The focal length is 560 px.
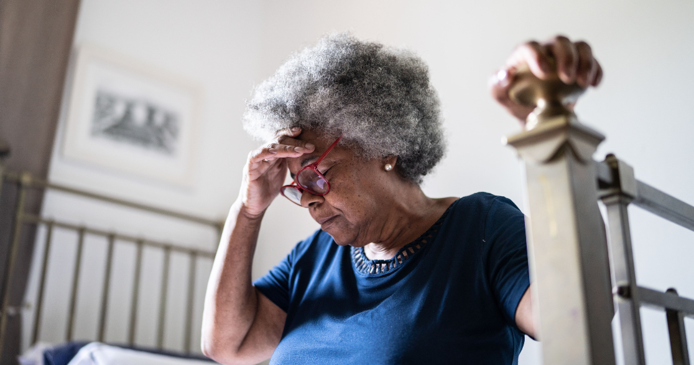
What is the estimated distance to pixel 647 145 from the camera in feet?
4.61

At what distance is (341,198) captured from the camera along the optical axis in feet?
3.48

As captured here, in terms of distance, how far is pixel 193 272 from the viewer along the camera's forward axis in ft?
8.69

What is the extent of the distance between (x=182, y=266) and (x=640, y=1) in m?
2.16

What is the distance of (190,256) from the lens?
2.71 m

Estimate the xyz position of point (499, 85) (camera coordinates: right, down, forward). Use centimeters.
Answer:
(13, -8, 47)

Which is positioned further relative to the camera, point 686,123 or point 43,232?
point 43,232

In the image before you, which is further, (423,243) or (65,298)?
(65,298)

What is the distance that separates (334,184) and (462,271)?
30cm

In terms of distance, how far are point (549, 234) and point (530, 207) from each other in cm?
3

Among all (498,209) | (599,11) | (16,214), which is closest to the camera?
(498,209)

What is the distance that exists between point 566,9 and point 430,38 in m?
0.57

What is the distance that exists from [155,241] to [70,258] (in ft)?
1.16

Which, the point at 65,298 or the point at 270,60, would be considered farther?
the point at 270,60

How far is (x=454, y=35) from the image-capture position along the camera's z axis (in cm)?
202

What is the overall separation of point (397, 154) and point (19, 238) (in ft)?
5.74

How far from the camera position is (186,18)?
298 centimetres

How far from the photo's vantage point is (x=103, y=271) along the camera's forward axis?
8.04 ft

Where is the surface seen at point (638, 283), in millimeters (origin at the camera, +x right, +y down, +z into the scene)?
(709, 244, 1369)

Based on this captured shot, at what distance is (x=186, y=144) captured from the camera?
282 centimetres

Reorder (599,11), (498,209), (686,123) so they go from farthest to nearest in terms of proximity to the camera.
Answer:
(599,11), (686,123), (498,209)

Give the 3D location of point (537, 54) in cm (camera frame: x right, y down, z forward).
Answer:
(15, -10, 45)

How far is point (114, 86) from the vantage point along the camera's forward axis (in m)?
2.61
